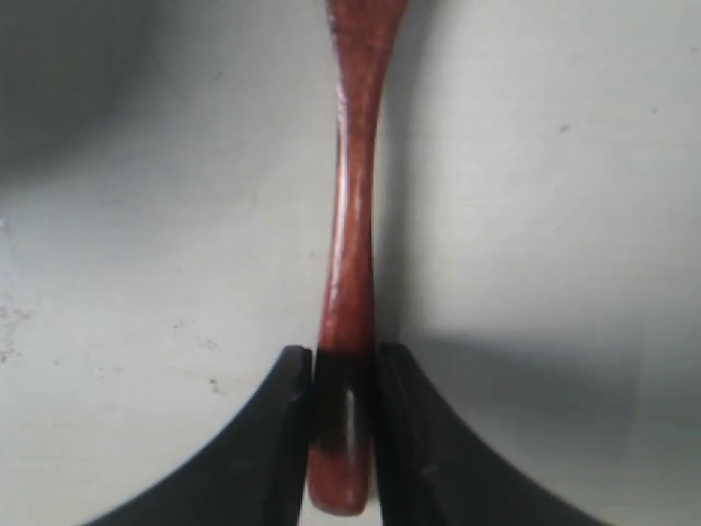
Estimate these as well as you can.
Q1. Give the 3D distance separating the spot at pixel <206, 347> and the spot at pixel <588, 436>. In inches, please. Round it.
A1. Best guess: 4 inches.

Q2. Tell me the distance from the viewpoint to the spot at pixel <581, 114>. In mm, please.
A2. Looks like 118 millimetres.

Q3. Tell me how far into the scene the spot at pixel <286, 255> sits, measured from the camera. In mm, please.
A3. It's about 127 millimetres away.

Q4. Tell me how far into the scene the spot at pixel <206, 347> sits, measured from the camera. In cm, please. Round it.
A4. It's about 13 centimetres away.

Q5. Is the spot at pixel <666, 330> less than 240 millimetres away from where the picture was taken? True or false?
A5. true

